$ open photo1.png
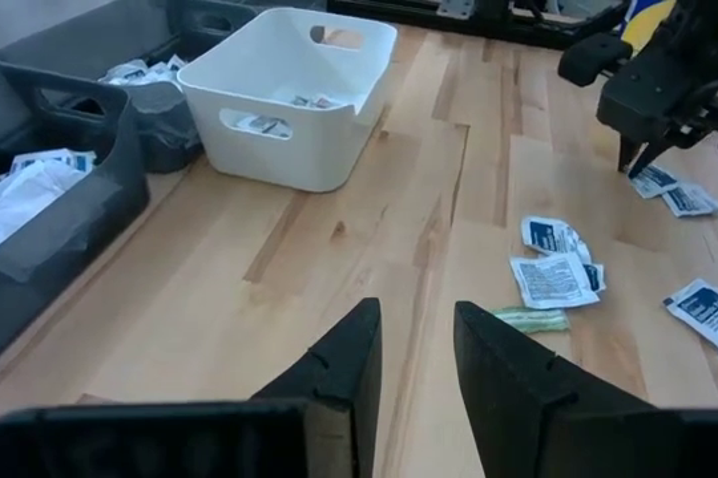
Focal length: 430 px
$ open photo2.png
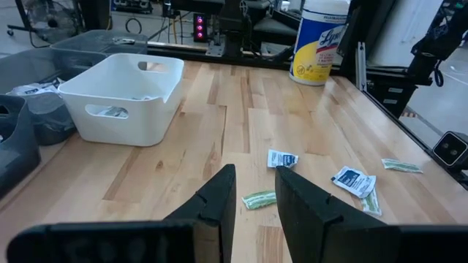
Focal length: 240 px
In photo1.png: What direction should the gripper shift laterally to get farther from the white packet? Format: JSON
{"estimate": "left"}

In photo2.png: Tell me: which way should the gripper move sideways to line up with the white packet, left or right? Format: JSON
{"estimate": "right"}

